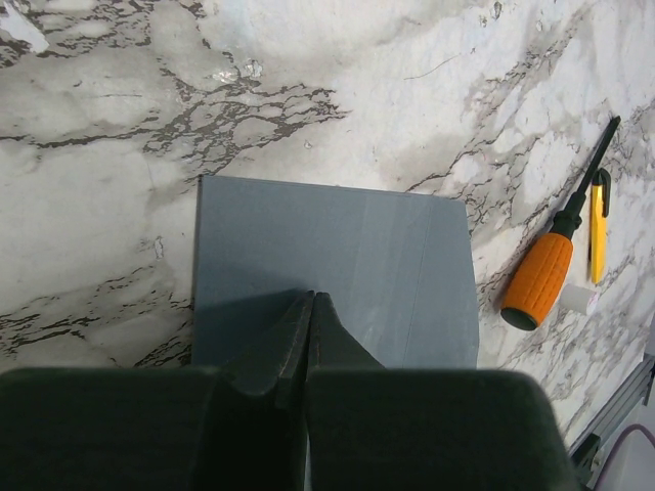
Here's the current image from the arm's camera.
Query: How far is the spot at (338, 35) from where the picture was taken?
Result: 135 millimetres
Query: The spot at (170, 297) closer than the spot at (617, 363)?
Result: yes
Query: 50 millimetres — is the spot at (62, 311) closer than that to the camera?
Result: no
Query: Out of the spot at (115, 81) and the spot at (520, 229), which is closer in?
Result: the spot at (115, 81)
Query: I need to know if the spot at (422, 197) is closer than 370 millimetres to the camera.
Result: yes
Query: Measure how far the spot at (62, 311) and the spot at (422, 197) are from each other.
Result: 143 millimetres
